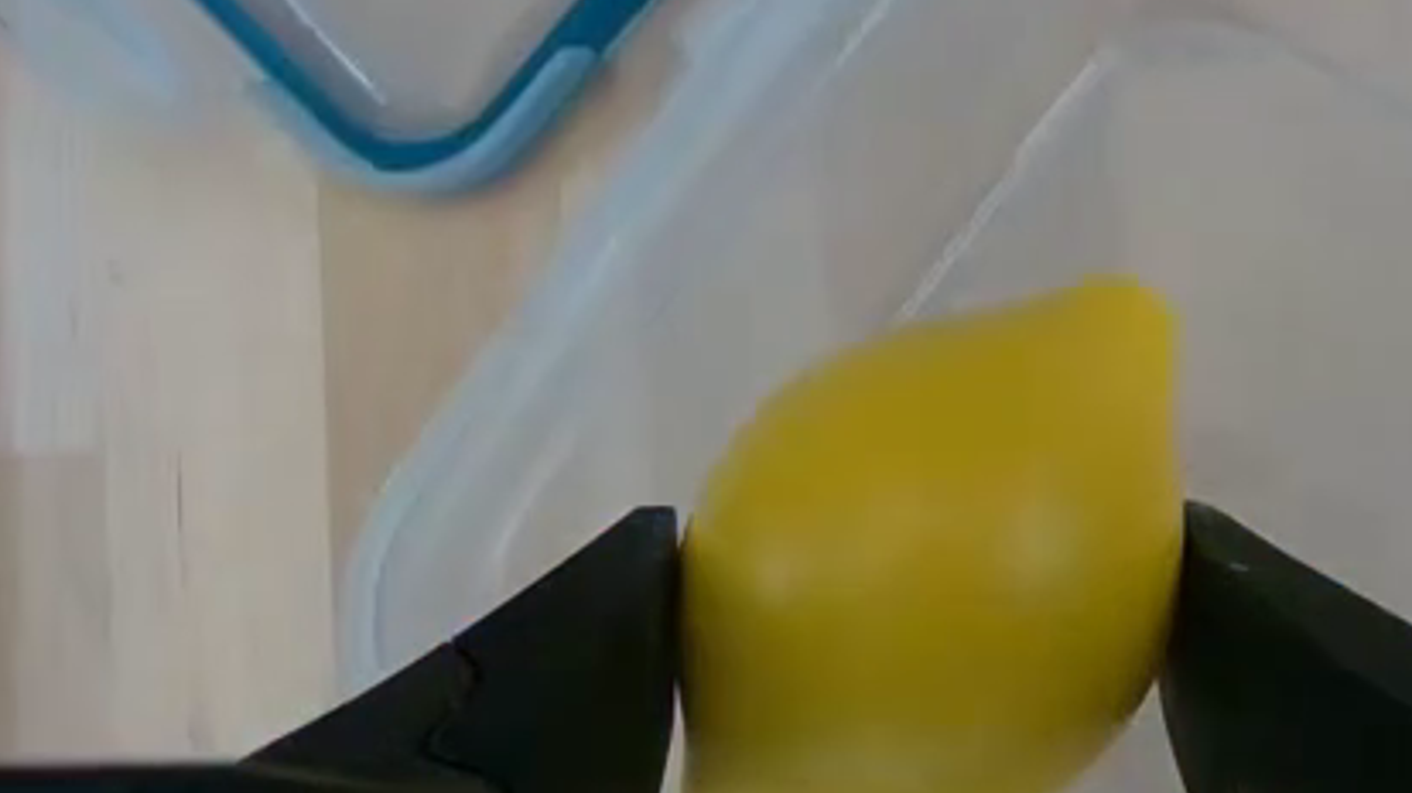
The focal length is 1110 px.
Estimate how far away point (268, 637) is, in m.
0.195
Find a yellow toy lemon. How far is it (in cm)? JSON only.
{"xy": [935, 531], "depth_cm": 8.2}
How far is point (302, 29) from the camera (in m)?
0.198
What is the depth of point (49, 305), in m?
0.207
